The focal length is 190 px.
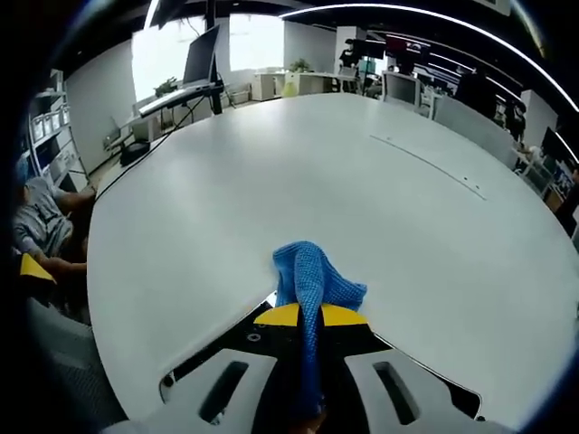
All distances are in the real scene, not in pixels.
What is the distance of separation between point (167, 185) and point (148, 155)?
0.217m

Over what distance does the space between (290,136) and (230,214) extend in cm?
22.7

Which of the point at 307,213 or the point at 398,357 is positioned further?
the point at 307,213

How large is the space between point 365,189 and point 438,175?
0.592ft

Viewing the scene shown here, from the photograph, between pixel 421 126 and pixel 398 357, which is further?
pixel 421 126

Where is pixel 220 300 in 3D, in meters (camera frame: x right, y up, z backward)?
(-0.063, -0.064, -0.131)

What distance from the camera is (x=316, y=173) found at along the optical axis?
25.6cm

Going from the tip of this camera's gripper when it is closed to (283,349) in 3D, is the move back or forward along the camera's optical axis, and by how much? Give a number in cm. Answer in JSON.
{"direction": "back", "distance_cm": 6.7}

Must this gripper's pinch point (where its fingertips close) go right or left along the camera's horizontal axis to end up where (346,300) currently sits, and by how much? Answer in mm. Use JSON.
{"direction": "right", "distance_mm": 20}

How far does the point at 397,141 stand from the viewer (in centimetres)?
37.3

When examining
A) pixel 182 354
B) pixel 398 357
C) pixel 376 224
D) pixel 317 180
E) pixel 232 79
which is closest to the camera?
pixel 398 357

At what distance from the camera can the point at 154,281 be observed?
0.134 m

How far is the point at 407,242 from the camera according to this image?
6.81 inches

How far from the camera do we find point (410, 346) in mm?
102

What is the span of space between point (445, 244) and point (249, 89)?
196.28 inches

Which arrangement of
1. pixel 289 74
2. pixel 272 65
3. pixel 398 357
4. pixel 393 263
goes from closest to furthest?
pixel 398 357
pixel 393 263
pixel 289 74
pixel 272 65

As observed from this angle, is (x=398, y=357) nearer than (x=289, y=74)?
Yes

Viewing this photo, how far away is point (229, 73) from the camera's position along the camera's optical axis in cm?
317.6

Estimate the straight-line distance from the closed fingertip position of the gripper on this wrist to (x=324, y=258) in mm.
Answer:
29

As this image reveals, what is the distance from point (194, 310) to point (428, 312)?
19.3cm

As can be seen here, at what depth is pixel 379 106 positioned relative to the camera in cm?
69.3

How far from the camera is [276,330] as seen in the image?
7.4cm

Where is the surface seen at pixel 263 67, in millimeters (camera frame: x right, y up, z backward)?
(-921, 3800, -3579)

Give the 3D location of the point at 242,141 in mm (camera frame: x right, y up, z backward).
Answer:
(-113, 152, -339)

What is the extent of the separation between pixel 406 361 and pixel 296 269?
0.092 m

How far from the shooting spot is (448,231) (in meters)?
0.183

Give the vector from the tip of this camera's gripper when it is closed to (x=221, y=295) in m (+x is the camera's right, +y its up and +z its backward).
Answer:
(-0.074, -0.005, -0.006)
